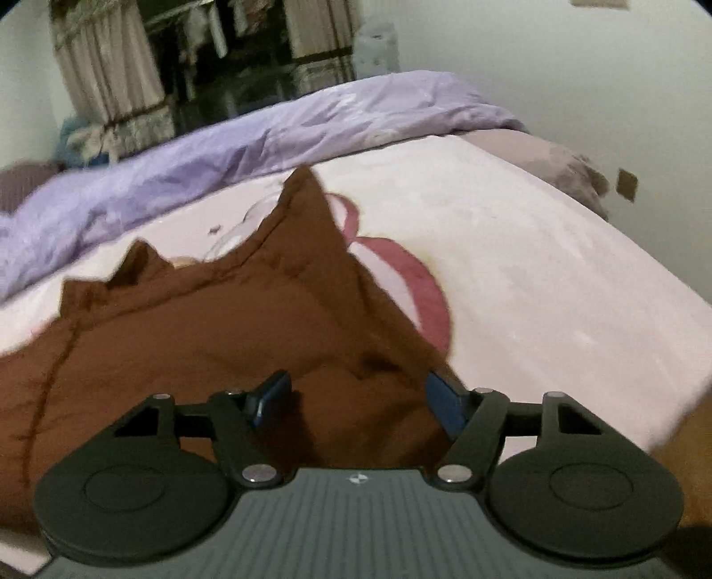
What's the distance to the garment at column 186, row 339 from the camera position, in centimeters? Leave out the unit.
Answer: 20.3
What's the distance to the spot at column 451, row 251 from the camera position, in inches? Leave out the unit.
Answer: 11.8
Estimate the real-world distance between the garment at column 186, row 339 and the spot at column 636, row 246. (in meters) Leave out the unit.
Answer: 0.413
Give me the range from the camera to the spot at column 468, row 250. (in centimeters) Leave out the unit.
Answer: 29.4
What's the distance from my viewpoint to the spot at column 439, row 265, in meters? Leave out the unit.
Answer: 0.287
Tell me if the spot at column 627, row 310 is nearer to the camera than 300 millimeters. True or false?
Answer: true
